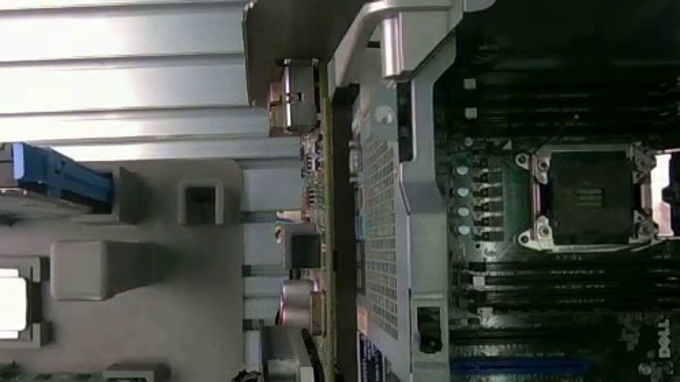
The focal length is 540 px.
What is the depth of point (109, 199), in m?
0.355
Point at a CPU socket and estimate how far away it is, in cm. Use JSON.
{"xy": [589, 190], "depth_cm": 37.2}
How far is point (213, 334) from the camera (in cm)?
39.2
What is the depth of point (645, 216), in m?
0.368
